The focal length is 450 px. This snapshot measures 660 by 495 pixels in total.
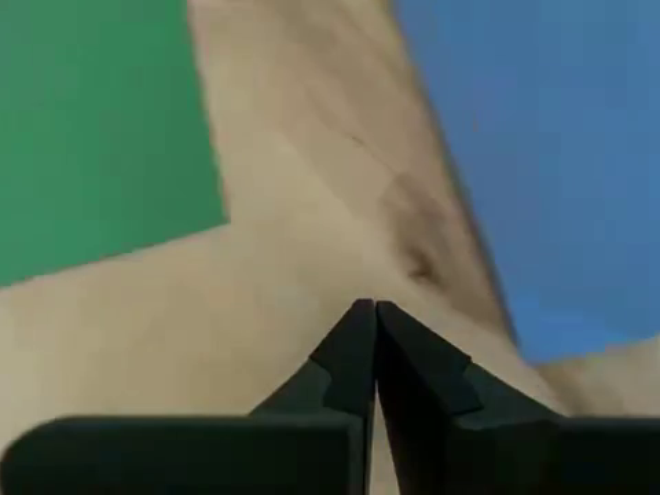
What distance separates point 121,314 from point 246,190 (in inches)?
1.76

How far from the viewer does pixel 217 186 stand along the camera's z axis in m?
0.12

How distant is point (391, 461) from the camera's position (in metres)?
0.10

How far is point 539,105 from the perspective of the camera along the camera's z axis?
0.11m

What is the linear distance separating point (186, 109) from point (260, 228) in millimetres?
40

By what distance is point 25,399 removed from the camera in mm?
113

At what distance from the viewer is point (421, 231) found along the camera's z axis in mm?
110

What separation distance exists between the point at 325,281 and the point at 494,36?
0.257 feet

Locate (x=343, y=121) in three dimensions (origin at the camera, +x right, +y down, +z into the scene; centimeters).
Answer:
(0.4, -3.3, 11.7)

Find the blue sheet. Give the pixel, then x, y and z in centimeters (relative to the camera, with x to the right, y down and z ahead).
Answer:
(616,165), at (7.1, -2.0, 10.8)

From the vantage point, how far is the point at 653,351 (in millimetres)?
101

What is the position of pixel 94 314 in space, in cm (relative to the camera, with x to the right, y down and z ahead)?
(-6.0, 1.7, 11.5)

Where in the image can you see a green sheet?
[54, 153]

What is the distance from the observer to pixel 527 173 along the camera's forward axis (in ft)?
0.36

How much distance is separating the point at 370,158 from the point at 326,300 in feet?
0.12

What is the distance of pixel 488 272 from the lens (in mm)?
107
